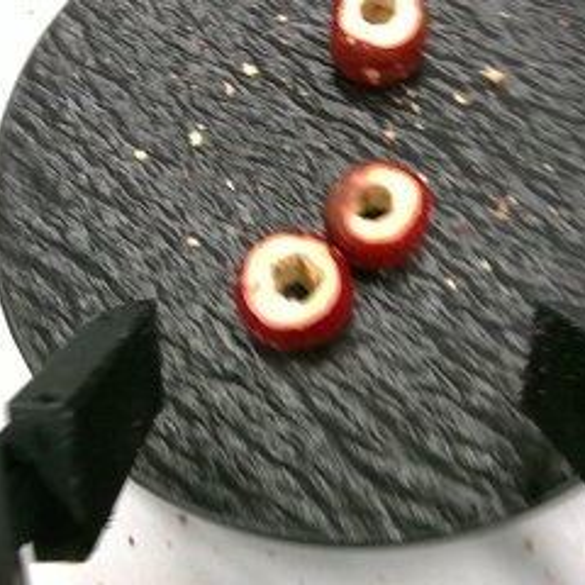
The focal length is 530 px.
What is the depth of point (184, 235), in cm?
15.8
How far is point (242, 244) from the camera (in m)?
0.157
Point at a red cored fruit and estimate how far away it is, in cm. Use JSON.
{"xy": [296, 288], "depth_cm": 13.6}
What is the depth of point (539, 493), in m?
0.118
